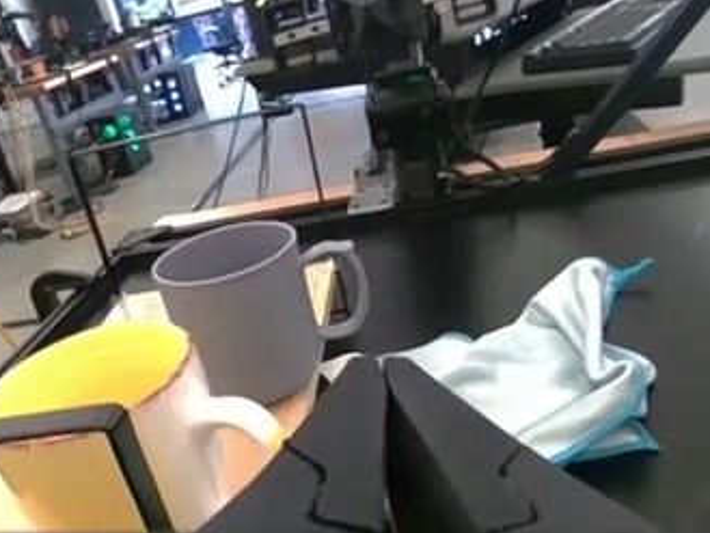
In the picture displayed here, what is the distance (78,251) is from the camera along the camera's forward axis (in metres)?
3.736

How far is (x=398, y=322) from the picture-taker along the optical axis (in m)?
0.573

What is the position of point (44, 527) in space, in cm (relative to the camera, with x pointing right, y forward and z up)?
(-12.0, 26.1, -10.1)

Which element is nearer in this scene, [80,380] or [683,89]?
[80,380]

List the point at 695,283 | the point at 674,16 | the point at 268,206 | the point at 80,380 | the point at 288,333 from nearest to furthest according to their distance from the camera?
the point at 80,380
the point at 288,333
the point at 695,283
the point at 674,16
the point at 268,206

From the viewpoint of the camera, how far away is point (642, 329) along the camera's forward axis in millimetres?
494

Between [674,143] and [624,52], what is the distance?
231 millimetres

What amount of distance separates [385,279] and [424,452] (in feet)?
1.885

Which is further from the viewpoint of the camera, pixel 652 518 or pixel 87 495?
pixel 652 518

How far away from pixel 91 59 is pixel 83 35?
0.198 meters

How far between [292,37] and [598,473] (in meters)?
0.395

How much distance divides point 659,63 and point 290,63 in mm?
376

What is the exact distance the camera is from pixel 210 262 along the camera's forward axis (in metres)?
0.439

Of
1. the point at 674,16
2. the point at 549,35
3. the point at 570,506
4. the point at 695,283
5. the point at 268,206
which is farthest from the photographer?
the point at 549,35

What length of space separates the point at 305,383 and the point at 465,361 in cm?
10.1

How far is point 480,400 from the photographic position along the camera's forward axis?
16.39 inches

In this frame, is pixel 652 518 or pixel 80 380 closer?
pixel 80 380

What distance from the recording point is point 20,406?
0.899ft

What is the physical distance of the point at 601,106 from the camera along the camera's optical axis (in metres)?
0.739

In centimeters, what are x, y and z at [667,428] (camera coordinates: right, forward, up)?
(17.4, 39.8, -9.1)

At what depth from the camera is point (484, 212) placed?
750 millimetres

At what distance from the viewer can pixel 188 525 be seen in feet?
0.893

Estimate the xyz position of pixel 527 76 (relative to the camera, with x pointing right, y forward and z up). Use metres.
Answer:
(0.245, 1.017, 0.272)
